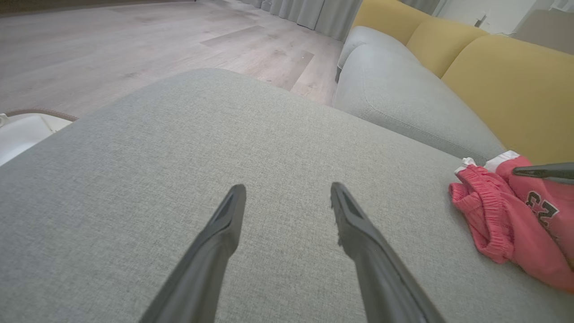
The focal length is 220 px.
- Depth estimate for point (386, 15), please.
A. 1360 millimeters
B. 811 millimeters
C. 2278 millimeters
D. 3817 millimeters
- C
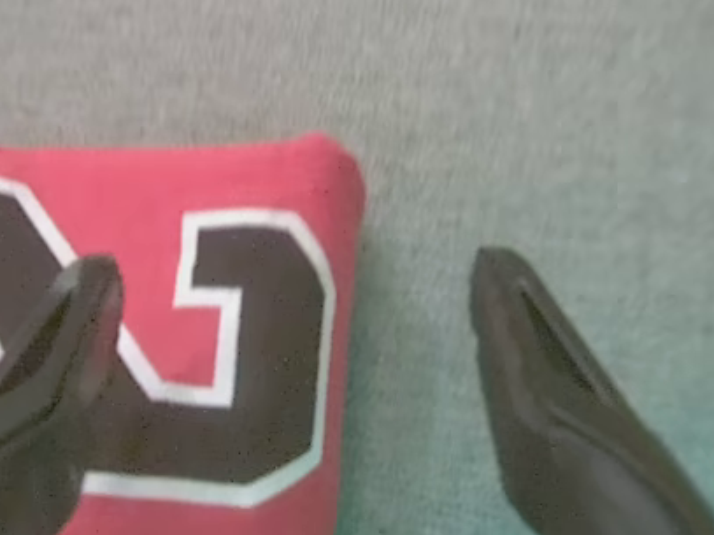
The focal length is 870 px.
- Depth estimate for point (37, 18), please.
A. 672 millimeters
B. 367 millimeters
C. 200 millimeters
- C
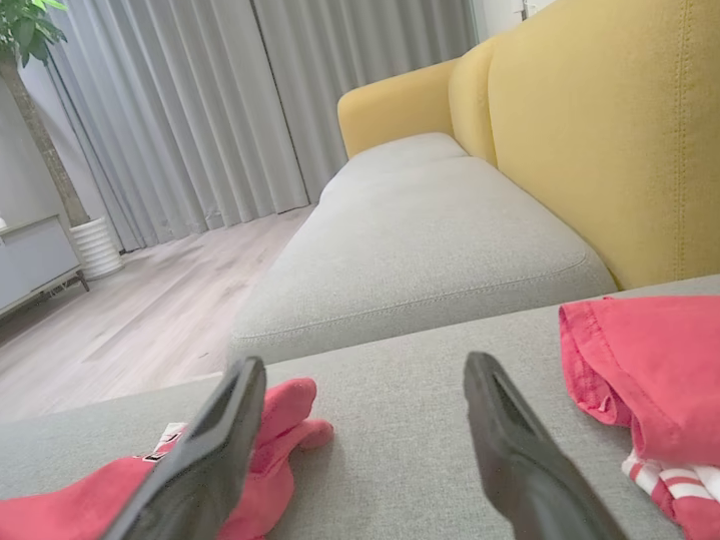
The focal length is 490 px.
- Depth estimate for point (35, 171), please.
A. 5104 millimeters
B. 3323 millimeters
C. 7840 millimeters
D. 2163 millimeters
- B
